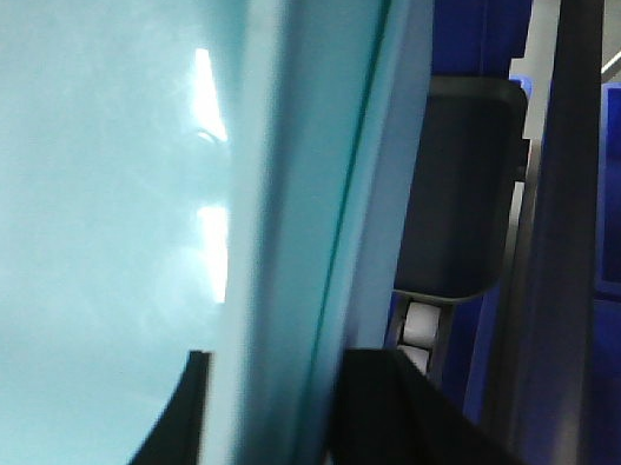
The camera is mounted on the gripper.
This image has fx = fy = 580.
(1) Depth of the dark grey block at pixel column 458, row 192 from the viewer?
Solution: Approximately 0.423 m.
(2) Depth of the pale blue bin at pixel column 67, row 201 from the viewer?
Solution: Approximately 0.191 m.
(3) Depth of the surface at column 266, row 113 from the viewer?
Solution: Approximately 0.069 m.
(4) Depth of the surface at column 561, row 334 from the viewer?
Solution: Approximately 0.317 m.
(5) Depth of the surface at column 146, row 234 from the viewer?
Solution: Approximately 0.180 m.
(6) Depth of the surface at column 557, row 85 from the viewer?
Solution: Approximately 0.408 m.
